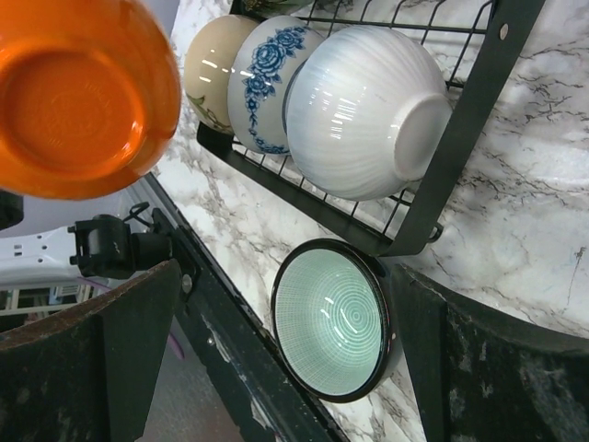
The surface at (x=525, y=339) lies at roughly 7.0 cm from the camera.
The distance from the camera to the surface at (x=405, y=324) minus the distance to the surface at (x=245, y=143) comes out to -18.4 cm.
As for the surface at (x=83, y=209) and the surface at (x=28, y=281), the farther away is the surface at (x=83, y=209).
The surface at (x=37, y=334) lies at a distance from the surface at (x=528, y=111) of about 28.7 cm.
